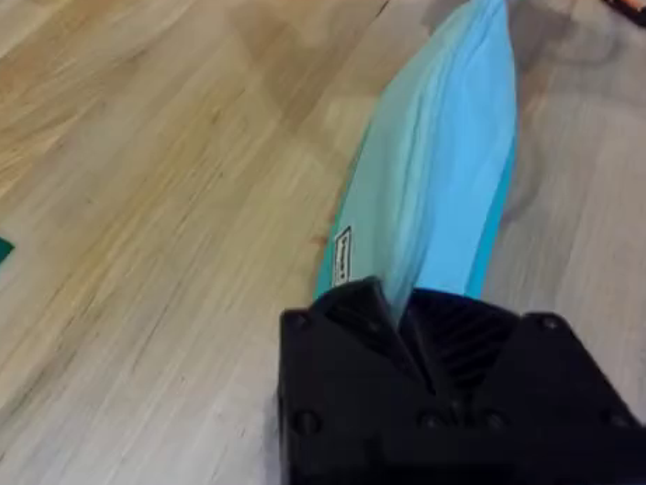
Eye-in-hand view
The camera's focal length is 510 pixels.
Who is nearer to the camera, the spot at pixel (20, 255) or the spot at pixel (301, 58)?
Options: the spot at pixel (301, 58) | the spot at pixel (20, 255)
the spot at pixel (20, 255)
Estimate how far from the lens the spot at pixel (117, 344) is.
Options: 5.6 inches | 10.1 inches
10.1 inches
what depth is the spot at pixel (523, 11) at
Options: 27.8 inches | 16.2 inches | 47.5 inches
16.2 inches
